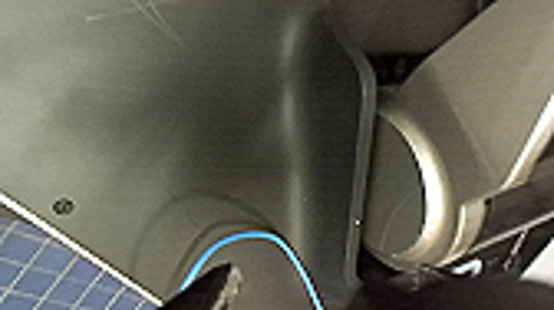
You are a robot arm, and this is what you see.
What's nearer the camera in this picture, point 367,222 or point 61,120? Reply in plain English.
Point 61,120 is nearer the lens.
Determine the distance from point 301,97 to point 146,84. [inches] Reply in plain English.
Straight line: 3.7 inches.
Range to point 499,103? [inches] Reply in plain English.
Its depth is about 6.0 inches.
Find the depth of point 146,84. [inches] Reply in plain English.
It's about 6.6 inches away.
